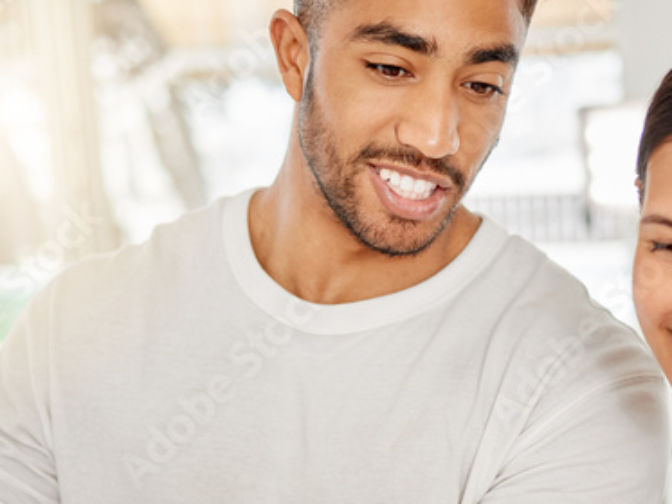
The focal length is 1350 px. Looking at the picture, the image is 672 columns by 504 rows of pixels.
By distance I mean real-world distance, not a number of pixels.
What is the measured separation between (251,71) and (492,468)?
4.10 metres

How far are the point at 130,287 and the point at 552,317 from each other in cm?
43

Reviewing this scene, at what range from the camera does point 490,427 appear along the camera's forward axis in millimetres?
1162

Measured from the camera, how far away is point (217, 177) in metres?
5.21

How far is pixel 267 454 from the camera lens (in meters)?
1.22

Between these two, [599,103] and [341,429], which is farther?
[599,103]

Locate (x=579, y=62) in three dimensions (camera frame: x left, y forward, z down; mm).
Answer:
(-825, 4632, -639)

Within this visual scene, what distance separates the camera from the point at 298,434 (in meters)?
1.22

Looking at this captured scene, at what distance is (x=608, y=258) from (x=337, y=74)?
355 centimetres

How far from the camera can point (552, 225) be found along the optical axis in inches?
191

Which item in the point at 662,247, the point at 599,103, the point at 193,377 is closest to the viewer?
the point at 662,247

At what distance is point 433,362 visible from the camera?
1.22m

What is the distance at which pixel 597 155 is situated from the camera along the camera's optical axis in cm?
387

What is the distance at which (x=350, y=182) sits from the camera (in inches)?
51.0

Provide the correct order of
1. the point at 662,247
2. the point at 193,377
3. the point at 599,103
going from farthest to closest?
the point at 599,103, the point at 193,377, the point at 662,247

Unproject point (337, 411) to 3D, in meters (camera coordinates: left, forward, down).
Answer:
(0.00, 1.22, 0.14)

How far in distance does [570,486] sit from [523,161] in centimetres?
379

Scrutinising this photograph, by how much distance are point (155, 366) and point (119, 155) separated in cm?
396

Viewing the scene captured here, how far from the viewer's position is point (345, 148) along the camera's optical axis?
4.27 ft

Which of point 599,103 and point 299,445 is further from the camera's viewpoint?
point 599,103

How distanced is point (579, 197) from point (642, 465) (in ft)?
12.2

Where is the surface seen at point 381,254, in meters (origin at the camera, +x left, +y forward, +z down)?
(-0.04, 1.29, 0.00)

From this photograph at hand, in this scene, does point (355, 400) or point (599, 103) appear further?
point (599, 103)
